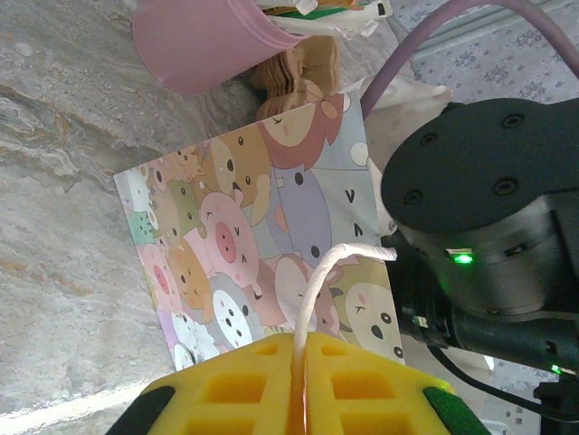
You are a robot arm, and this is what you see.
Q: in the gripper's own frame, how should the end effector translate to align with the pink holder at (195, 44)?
The offset is 90 mm left and 75 mm up.

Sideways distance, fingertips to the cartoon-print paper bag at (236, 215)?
That's 36 mm left.

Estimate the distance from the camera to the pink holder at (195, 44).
Roughly 309 mm.

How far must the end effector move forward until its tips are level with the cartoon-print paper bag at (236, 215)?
Roughly 116 mm ahead of the tips.

